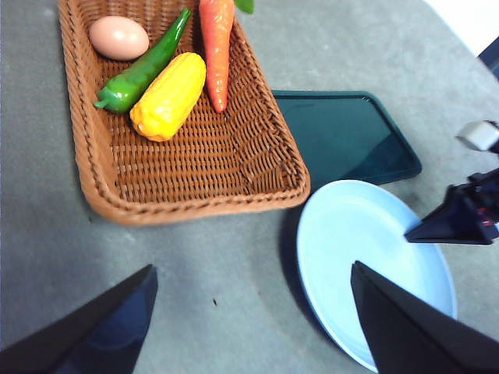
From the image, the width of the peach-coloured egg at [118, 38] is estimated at 2.2 in.
